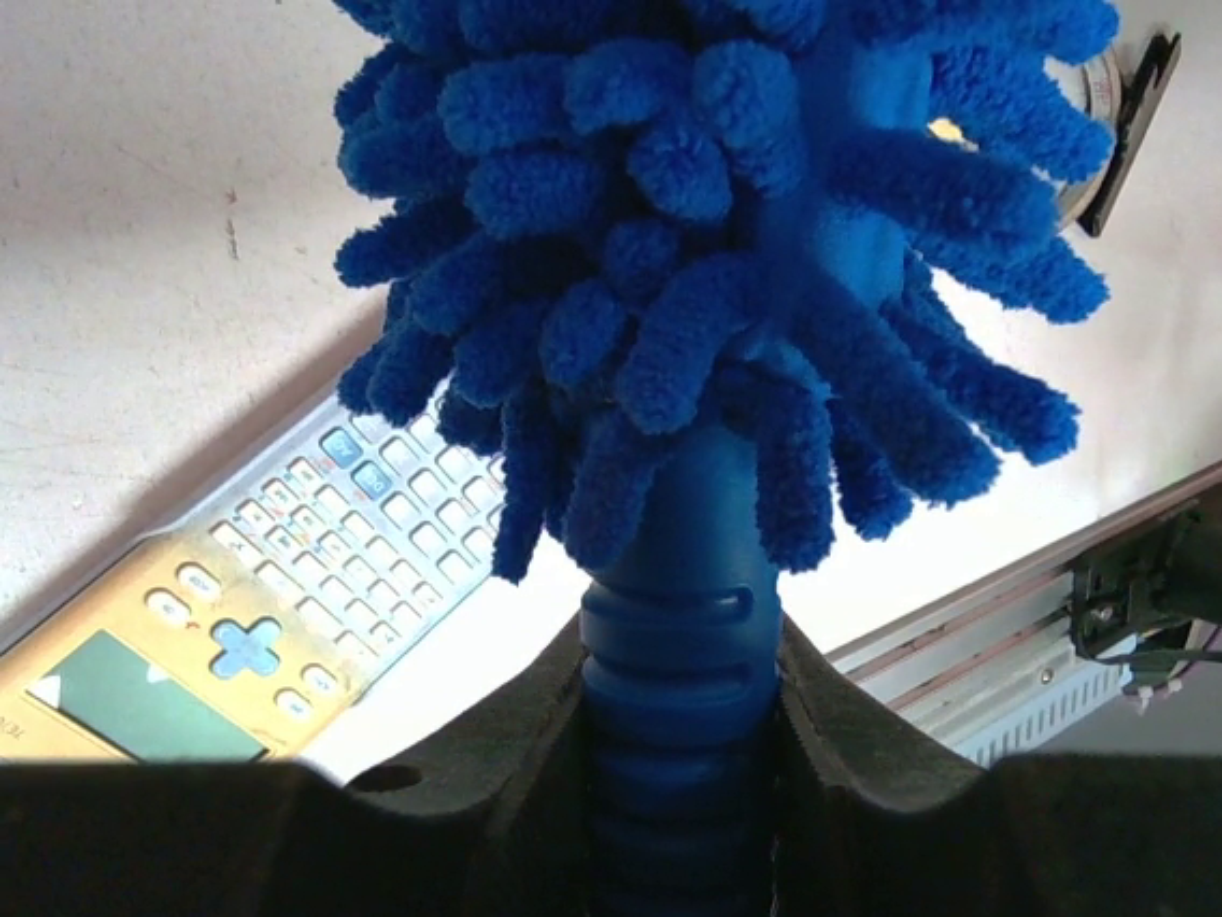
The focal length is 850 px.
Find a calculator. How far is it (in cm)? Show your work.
Pixel: (246, 623)
Opposite edges: (176, 521), (337, 714)
Span in pixels = sqrt((337 - 176)^2 + (714 - 521)^2) = 251 px
Actual span ≈ 7.5 cm
Depth = focal length * actual span / span in pixels = 850 * 7.5 / 251 = 25.4 cm
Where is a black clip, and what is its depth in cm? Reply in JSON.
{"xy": [1145, 91], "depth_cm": 38.8}
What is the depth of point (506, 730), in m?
0.088
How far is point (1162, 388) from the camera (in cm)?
49.8
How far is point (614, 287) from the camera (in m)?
0.087
